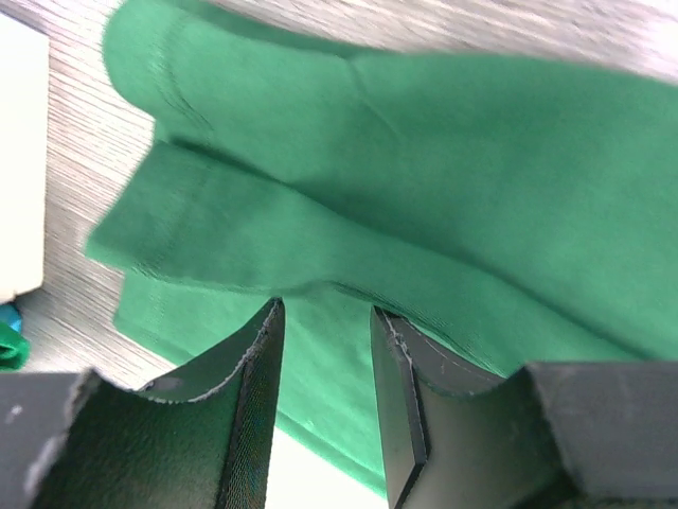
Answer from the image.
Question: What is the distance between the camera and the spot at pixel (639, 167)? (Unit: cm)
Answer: I'd estimate 12cm.

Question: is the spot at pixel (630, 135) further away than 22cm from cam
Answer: No.

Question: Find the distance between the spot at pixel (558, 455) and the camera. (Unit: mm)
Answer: Roughly 35mm from the viewpoint.

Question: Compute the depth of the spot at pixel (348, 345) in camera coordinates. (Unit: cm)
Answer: That's 18cm.

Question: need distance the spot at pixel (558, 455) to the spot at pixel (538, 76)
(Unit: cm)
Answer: They're about 12cm apart.

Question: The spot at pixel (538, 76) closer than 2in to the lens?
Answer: No.

